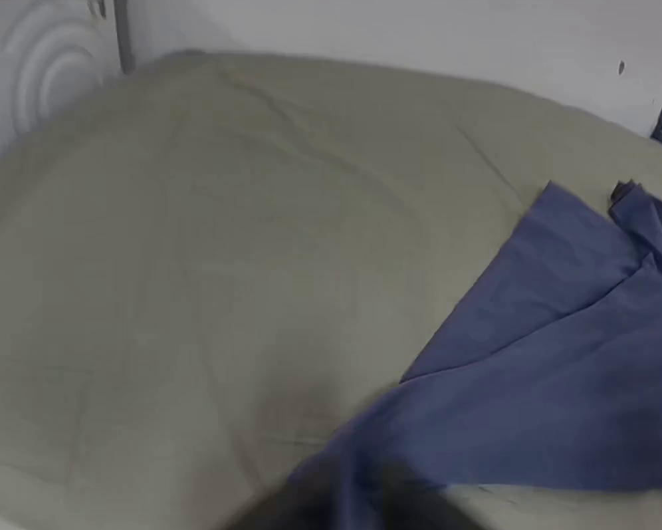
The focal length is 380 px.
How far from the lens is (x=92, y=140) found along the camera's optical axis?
49.0 centimetres

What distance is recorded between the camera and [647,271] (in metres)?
0.318

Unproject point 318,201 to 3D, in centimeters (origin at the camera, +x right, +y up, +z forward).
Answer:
(-1.3, 6.3, 37.5)

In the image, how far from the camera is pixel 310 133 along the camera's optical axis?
498mm

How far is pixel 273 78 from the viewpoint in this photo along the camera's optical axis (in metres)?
0.717

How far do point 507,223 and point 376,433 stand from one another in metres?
0.280

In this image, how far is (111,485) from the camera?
0.546ft

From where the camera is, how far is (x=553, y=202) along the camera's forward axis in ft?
1.326

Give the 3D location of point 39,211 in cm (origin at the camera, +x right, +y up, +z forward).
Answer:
(-34.1, 7.1, 35.8)

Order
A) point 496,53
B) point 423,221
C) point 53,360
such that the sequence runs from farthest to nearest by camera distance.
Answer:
point 496,53
point 423,221
point 53,360

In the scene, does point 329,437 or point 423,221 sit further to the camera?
point 423,221

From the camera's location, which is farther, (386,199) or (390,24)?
(390,24)

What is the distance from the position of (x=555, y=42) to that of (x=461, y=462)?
3.935 ft

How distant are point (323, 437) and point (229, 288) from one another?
137 millimetres

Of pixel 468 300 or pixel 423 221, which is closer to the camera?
pixel 468 300

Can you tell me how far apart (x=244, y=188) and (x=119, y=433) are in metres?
0.269

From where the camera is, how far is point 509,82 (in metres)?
0.985

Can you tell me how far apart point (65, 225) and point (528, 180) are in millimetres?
562

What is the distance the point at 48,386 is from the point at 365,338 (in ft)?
0.754

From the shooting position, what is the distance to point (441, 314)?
273 mm

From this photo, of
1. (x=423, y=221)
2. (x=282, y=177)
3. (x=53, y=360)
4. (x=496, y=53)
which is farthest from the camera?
(x=496, y=53)

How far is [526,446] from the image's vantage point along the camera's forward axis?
18.7 cm

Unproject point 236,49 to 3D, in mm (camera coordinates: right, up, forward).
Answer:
(-300, 674, 1044)
